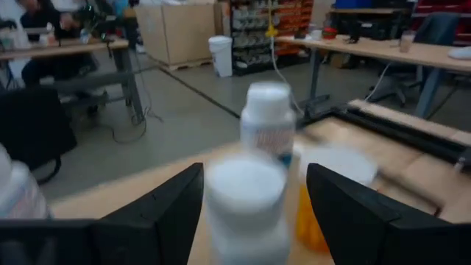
**2.8 inches of clearance, enough for the white cap located at column 268, row 93?**
Yes.

**Tell me how far into the scene the white cap located at column 268, row 93 sits, measured from the camera.**
8.5 inches.

**Roughly how far is the white bottle located at column 268, row 115 from the white cap located at column 268, row 93 in the actual scene?**
0.8 inches.

